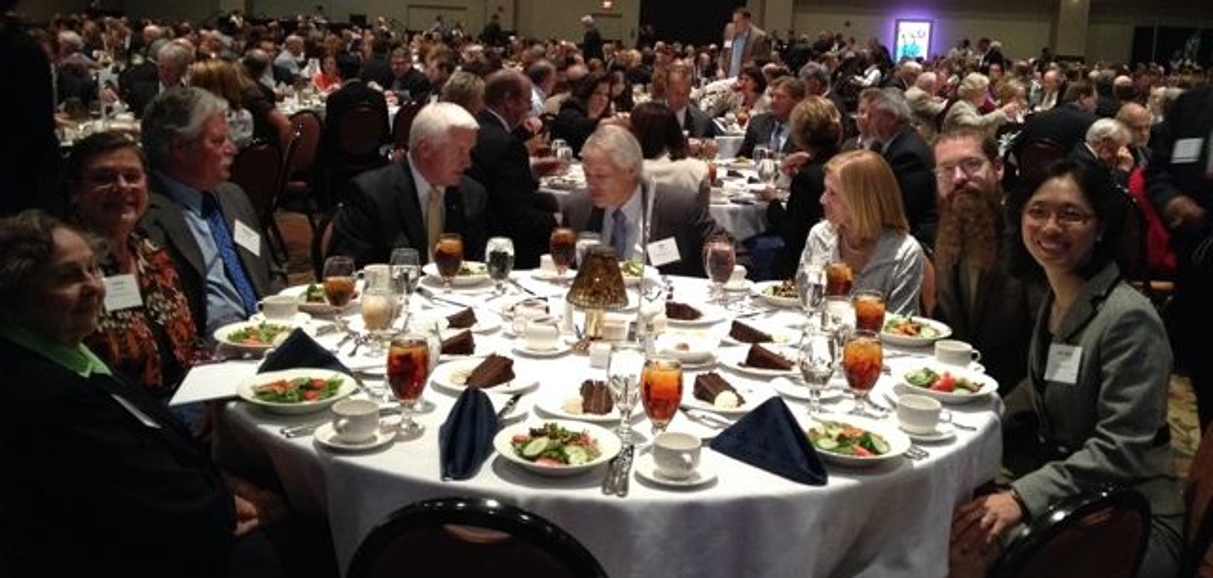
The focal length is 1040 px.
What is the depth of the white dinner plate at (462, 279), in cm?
335.7
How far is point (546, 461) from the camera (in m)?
1.910
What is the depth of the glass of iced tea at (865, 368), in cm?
218.4
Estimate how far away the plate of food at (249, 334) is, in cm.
257.0
